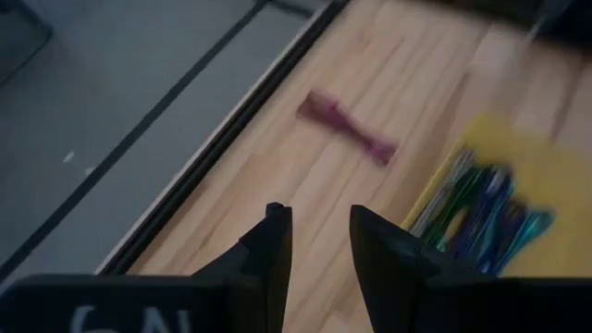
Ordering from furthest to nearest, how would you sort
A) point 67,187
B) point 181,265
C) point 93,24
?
point 93,24 > point 67,187 > point 181,265

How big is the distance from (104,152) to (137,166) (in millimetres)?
232

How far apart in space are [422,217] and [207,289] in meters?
0.378

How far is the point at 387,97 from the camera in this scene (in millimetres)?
471

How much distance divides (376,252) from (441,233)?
1.074ft

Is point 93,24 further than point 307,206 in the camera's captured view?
Yes

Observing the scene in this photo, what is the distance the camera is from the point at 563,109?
425 millimetres

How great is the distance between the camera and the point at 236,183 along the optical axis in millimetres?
438

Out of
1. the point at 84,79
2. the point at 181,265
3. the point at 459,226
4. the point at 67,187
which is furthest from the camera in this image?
the point at 84,79

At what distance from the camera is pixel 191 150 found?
4.801 ft

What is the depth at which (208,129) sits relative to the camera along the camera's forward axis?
1.504 meters

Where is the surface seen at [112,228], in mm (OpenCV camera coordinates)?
(-840, 269, 1342)

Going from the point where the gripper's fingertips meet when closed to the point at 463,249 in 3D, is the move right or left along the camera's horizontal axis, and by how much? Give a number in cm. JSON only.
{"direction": "right", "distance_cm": 18.5}

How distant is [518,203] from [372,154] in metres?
0.190

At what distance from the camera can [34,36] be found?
2.001m

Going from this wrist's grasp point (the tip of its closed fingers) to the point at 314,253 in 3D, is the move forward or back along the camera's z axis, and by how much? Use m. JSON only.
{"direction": "forward", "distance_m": 0.274}

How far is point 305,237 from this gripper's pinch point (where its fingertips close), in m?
0.292

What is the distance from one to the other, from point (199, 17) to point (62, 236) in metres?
1.455

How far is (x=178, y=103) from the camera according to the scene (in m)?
1.606

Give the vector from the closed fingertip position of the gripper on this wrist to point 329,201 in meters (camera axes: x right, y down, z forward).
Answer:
(0.033, 0.024, 0.301)

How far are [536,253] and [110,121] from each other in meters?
1.846

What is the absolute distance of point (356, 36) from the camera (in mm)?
534

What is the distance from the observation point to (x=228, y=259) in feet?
0.214

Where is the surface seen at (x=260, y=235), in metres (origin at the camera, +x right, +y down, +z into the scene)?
(-0.010, 0.017, 0.078)

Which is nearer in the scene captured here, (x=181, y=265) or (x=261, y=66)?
(x=181, y=265)

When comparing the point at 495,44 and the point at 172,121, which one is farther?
the point at 172,121

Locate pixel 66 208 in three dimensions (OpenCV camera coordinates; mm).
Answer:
(-1109, 187, 1416)
